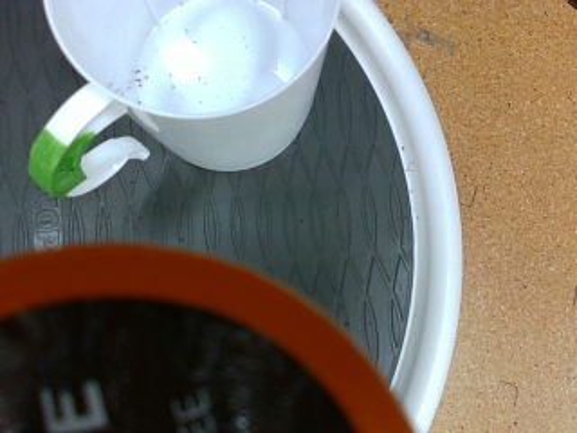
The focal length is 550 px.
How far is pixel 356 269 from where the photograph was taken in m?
0.207

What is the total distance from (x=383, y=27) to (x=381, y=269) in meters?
0.092

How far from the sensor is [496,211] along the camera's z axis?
1.301 feet

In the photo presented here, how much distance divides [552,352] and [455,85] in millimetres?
201

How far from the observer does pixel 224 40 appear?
0.206 m

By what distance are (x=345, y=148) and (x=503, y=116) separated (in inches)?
9.38

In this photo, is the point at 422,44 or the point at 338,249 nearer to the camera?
the point at 338,249

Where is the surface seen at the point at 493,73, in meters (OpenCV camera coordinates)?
(0.144, -0.105, 0.411)

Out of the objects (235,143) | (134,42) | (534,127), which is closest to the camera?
(235,143)

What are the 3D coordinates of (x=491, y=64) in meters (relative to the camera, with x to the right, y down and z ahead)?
(0.143, -0.112, 0.411)

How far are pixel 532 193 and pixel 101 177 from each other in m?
0.326

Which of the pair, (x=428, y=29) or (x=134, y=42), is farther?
(x=428, y=29)

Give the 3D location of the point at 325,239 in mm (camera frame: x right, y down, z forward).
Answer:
(11, 9, 209)

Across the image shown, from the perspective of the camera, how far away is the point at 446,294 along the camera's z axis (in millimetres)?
197

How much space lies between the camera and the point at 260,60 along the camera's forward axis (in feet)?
0.675

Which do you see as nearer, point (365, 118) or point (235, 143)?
point (235, 143)

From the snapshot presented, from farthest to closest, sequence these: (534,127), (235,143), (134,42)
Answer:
(534,127) → (134,42) → (235,143)

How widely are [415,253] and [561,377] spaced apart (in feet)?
0.796

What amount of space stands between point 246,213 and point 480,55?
0.922 feet

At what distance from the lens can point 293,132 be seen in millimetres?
196

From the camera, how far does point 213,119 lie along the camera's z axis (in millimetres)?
134

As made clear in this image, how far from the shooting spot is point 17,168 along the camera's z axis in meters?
0.209

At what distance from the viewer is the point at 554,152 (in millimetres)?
405
